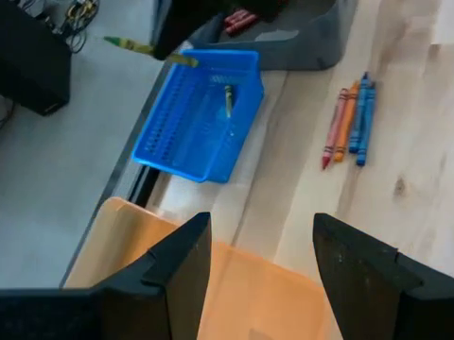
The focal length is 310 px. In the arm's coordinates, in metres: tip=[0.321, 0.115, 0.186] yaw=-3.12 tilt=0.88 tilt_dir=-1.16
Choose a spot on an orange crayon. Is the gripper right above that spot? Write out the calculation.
Orange crayon: at (351, 103)
Where the gripper would land: (341, 280)
Error right in the image ≈ 0.037 m
Error up in the image ≈ 0.168 m
Image right, in the arm's axes = (cos(yaw), sin(yaw)) = (cos(-3.12), sin(-3.12)) = (-1.000, -0.022)
Image up, in the arm's axes = (-sin(yaw), cos(yaw)) = (0.022, -1.000)
Move = error right × image right + error up × image up = 0.037 × (-1.000, -0.022) + 0.168 × (0.022, -1.000) = (-0.033, -0.169) m
Goal = tip + move = (0.321, 0.115) + (-0.033, -0.169) = (0.288, -0.054) m
Length of the move = √((-0.033)² + (-0.169)²) = 0.172 m
Lined up (within 0.02 m)? 0.172 ≥ 0.02, so no
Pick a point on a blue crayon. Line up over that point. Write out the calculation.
Blue crayon: at (370, 107)
Where the gripper would land: (341, 280)
Error right in the image ≈ 0.053 m
Error up in the image ≈ 0.159 m
Image right, in the arm's axes = (cos(yaw), sin(yaw)) = (cos(-3.12), sin(-3.12)) = (-1.000, -0.022)
Image up, in the arm's axes = (-sin(yaw), cos(yaw)) = (0.022, -1.000)
Move = error right × image right + error up × image up = 0.053 × (-1.000, -0.022) + 0.159 × (0.022, -1.000) = (-0.050, -0.160) m
Goal = tip + move = (0.321, 0.115) + (-0.050, -0.160) = (0.271, -0.045) m
Length of the move = √((-0.050)² + (-0.160)²) = 0.168 m
Lined up already (within 0.02 m)? 0.168 ≥ 0.02, so no
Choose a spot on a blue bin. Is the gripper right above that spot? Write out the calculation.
Blue bin: at (191, 140)
Where the gripper would land: (341, 280)
Error right in the image ≈ -0.159 m
Error up in the image ≈ 0.179 m
Image right, in the arm's axes = (cos(yaw), sin(yaw)) = (cos(-3.12), sin(-3.12)) = (-1.000, -0.022)
Image up, in the arm's axes = (-sin(yaw), cos(yaw)) = (0.022, -1.000)
Move = error right × image right + error up × image up = -0.159 × (-1.000, -0.022) + 0.179 × (0.022, -1.000) = (0.163, -0.176) m
Goal = tip + move = (0.321, 0.115) + (0.163, -0.176) = (0.484, -0.061) m
Length of the move = √(0.163² + (-0.176)²) = 0.240 m
Lined up (within 0.02 m)? 0.240 ≥ 0.02, so no
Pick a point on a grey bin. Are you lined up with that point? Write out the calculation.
Grey bin: at (299, 42)
Where the gripper would land: (341, 280)
Error right in the image ≈ 0.001 m
Error up in the image ≈ 0.224 m
Image right, in the arm's axes = (cos(yaw), sin(yaw)) = (cos(-3.12), sin(-3.12)) = (-1.000, -0.022)
Image up, in the arm's axes = (-sin(yaw), cos(yaw)) = (0.022, -1.000)
Move = error right × image right + error up × image up = 0.001 × (-1.000, -0.022) + 0.224 × (0.022, -1.000) = (0.004, -0.224) m
Goal = tip + move = (0.321, 0.115) + (0.004, -0.224) = (0.325, -0.109) m
Length of the move = √(0.004² + (-0.224)²) = 0.224 m
Lined up (within 0.02 m)? 0.224 ≥ 0.02, so no
